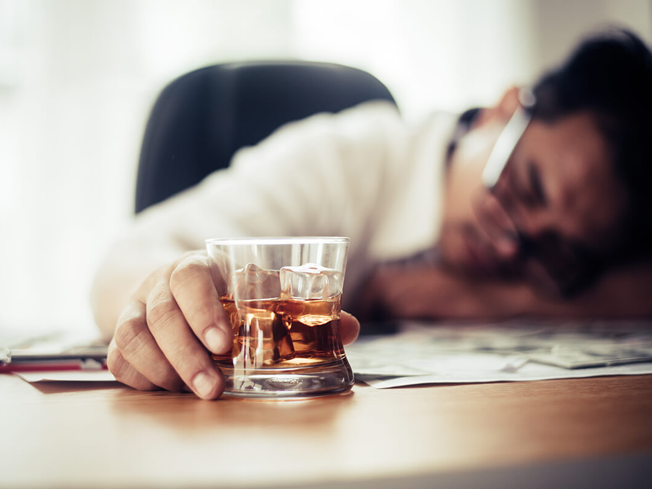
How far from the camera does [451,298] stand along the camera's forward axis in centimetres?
139

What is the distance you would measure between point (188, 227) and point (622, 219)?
0.95m

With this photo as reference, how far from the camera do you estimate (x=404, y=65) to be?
2.49 m

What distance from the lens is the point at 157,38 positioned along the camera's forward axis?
2.19m

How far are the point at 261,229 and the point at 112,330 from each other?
1.49 ft

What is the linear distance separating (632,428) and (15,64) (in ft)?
8.04

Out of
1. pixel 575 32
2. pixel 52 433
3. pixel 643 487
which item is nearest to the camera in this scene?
pixel 643 487

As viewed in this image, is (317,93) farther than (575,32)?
No

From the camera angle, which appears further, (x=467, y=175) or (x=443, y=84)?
(x=443, y=84)

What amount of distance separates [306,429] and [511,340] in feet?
1.80

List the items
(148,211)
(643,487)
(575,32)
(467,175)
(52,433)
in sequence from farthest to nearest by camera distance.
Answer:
(575,32) > (467,175) > (148,211) > (52,433) > (643,487)

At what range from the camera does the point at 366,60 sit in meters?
2.42

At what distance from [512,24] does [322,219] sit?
1.85m

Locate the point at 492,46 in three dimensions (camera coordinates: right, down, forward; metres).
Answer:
(0.80, -0.96, 2.60)

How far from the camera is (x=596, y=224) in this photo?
120 centimetres

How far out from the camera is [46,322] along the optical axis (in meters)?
2.15

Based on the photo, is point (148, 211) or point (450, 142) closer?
point (148, 211)

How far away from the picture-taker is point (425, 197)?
142 cm

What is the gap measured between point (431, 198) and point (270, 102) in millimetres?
481

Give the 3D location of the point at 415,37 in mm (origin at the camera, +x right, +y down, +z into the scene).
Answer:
(417, -961, 2497)

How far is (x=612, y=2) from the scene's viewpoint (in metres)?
2.28

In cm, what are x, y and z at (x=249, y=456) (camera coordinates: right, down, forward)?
(-3, 9, 24)

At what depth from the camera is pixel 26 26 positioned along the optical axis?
210 cm
